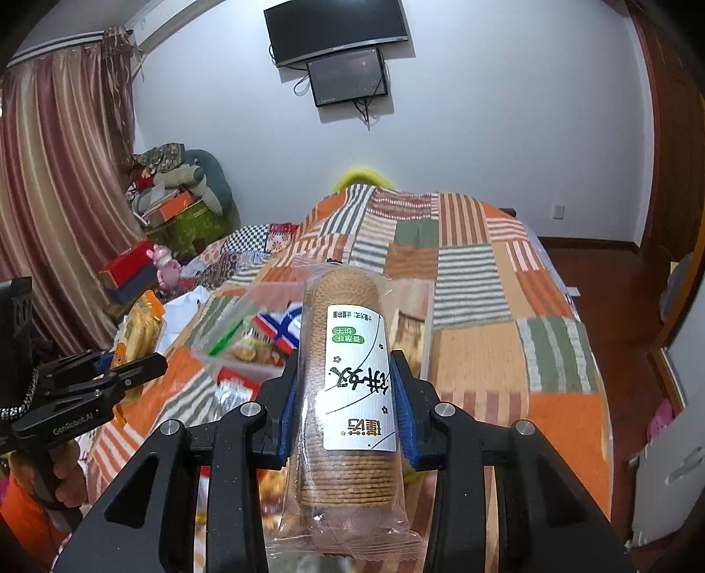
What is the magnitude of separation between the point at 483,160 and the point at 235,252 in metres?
1.37

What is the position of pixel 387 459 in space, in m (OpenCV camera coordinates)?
(0.014, 0.053, 0.076)

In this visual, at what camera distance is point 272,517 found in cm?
14.6

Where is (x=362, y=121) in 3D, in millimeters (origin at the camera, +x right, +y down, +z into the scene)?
(96, -937, 1281)

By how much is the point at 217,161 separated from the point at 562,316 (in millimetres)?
1931

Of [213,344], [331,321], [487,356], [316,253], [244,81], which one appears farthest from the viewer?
[244,81]

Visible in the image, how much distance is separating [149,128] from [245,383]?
92.88 inches

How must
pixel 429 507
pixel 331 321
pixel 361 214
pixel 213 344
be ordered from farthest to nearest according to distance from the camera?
pixel 361 214, pixel 213 344, pixel 429 507, pixel 331 321

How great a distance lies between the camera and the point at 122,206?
4.374 feet

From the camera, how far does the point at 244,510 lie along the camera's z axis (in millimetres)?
42

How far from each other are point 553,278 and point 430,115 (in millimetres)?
1200

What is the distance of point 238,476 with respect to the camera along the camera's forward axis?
0.05 m

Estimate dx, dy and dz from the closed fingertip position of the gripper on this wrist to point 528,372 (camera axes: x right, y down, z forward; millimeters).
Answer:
(192, 46, 101)

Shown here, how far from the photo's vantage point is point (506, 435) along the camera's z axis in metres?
0.07

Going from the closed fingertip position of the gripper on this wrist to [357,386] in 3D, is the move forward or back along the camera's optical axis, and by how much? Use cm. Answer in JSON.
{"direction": "back", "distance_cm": 4.2}

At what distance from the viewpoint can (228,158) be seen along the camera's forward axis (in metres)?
1.55

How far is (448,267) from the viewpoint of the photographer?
0.53 meters

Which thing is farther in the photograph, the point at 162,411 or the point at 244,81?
the point at 244,81

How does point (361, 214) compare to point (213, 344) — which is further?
point (361, 214)

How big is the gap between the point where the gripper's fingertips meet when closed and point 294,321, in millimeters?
189

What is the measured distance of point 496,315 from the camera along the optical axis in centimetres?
34.2

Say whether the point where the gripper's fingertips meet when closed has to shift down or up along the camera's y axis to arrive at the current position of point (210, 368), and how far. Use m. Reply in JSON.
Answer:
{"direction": "down", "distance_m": 0.047}

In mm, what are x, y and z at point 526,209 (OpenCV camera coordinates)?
(1104, -509, 1337)

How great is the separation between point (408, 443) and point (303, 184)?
5.567 ft

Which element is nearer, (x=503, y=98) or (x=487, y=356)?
(x=487, y=356)

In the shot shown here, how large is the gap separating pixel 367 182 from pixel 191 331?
4.335ft

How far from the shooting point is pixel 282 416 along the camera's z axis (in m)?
0.08
